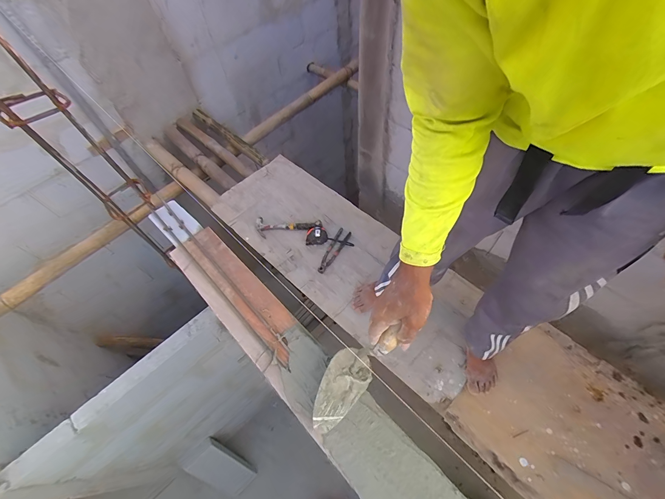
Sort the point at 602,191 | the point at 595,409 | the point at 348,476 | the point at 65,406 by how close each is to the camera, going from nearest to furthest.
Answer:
the point at 602,191 → the point at 348,476 → the point at 595,409 → the point at 65,406

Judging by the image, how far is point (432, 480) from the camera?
42.7cm

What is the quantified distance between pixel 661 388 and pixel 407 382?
957 mm

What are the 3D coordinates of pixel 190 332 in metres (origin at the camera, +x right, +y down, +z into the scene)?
(-0.578, 0.337, 1.233)

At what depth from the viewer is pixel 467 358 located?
96.5 centimetres

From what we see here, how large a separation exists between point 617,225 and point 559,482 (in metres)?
0.771

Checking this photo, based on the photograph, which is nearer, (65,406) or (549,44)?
(549,44)

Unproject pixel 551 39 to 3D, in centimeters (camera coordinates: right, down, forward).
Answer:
(13.3, -12.7, 18.3)

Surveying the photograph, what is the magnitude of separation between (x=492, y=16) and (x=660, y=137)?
17.8 centimetres

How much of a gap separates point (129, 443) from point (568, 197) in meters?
1.894

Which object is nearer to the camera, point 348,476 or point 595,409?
point 348,476

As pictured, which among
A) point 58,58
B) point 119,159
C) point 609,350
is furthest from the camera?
point 119,159

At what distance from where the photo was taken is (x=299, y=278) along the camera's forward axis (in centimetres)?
115.2

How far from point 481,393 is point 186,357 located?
112.1cm

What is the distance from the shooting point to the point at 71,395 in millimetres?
2008

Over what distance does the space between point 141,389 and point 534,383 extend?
4.649 feet

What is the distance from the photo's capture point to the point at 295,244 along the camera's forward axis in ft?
3.986

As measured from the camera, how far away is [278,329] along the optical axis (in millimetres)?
562

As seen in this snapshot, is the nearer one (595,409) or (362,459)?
(362,459)

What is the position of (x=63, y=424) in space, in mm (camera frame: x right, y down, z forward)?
(-972, 632, 1092)

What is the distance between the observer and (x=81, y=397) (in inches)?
80.57

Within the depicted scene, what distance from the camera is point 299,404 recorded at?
49.3 centimetres

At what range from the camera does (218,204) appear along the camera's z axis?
4.488 feet
